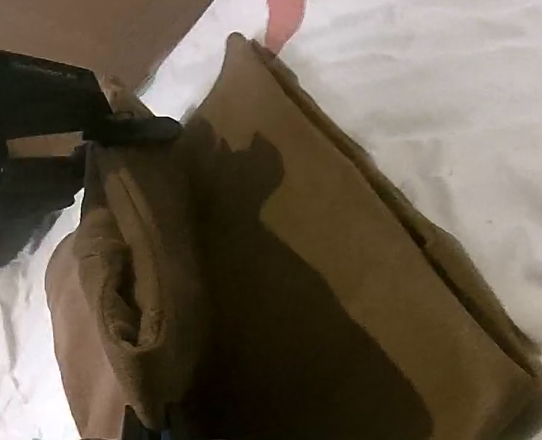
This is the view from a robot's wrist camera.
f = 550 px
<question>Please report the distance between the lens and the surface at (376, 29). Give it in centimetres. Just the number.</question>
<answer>24.8</answer>
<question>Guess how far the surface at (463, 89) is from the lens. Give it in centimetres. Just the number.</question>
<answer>19.2</answer>
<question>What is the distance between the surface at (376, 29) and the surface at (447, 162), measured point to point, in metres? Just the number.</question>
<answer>0.093</answer>
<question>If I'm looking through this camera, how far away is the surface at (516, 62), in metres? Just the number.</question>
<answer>0.172</answer>
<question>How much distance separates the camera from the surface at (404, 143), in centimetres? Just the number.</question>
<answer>20.9</answer>
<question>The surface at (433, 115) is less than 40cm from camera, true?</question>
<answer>Yes.</answer>
